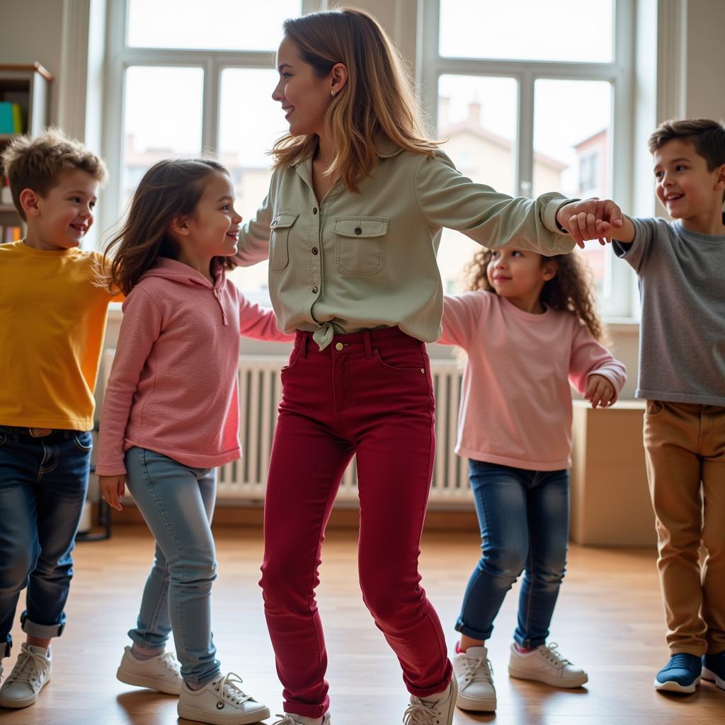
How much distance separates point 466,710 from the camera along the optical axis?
169cm

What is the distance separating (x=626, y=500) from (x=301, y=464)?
235 centimetres

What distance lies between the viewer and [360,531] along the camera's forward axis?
1.40m

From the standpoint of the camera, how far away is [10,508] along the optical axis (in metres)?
1.62

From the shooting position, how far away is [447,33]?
4.02 meters

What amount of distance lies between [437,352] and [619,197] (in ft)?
4.14

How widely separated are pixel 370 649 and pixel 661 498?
81 cm

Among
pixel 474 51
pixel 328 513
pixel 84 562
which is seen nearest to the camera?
pixel 328 513

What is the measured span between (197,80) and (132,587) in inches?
101

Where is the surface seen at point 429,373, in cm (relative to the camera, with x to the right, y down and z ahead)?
(12, 2, 146)

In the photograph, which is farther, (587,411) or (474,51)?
(474,51)

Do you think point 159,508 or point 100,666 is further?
point 100,666

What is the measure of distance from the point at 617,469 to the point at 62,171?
8.17 feet

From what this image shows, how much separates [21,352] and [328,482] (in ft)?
2.47

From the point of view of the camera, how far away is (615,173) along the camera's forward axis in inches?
160

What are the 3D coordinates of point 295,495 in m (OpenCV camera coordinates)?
(-0.12, 0.23, 1.40)

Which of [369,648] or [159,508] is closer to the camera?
[159,508]

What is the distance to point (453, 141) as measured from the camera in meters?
4.06

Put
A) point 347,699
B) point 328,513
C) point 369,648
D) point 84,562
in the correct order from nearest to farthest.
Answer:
1. point 328,513
2. point 347,699
3. point 369,648
4. point 84,562

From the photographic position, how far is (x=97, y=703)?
5.48 ft

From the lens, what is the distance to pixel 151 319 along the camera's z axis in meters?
1.64

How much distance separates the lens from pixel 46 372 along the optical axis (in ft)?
5.60

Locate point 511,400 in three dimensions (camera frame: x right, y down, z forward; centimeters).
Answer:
(35, 9, 188)
